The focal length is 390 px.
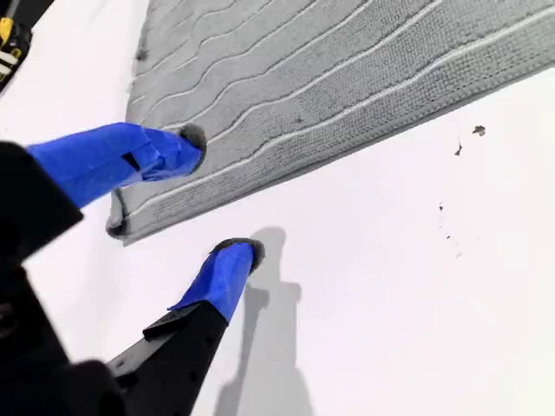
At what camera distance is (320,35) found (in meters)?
0.20

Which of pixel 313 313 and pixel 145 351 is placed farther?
pixel 313 313

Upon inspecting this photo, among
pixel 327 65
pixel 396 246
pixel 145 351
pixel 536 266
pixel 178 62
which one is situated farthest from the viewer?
pixel 178 62

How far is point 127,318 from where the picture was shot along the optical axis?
0.22m

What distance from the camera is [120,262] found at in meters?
0.24

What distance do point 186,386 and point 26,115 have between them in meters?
0.62

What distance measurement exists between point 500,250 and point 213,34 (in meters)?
0.23

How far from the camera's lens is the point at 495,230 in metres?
0.12

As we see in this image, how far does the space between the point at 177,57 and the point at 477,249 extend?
25.1 cm

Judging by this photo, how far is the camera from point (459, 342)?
0.11 m

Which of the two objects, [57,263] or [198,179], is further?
[57,263]

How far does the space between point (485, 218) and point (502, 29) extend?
0.07m

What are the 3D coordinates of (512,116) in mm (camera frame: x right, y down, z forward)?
(72, -28, 123)

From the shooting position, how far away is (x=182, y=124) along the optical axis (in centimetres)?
24.8

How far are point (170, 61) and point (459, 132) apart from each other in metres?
0.23

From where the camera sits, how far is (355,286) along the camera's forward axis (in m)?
0.14

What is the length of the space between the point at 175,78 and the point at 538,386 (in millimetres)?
266

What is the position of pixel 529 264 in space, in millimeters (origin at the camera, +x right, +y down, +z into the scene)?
(68, 16, 108)

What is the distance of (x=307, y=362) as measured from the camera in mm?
139

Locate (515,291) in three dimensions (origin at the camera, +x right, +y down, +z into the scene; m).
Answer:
(0.065, 0.023, 0.108)

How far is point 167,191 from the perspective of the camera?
0.758ft

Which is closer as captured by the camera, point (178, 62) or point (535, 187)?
point (535, 187)

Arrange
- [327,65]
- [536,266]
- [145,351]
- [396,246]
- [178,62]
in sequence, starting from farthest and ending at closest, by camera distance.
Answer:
1. [178,62]
2. [327,65]
3. [396,246]
4. [536,266]
5. [145,351]
